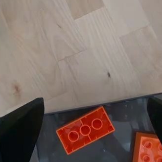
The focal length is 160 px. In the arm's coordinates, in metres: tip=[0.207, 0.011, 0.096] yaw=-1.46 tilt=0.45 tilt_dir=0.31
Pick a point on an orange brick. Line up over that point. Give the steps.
Orange brick: at (85, 130)
Where the gripper would land: (95, 96)
Error right in the image ≈ -0.012 m
Error up in the image ≈ -0.038 m
Image right, in the arm's axes = (cos(yaw), sin(yaw)) = (cos(-1.46), sin(-1.46)) = (0.111, -0.994)
Image up, in the arm's axes = (-sin(yaw), cos(yaw)) = (0.994, 0.111)
Move = error right · image right + error up · image up = -0.012 · (0.111, -0.994) + (-0.038) · (0.994, 0.111) = (-0.039, 0.008) m
New position = tip + move = (0.207, 0.011) + (-0.039, 0.008) = (0.168, 0.019) m
Distance to move = √((-0.039)² + 0.008²) = 0.040 m
Lined up already (within 0.02 m)? 0.040 ≥ 0.02, so no
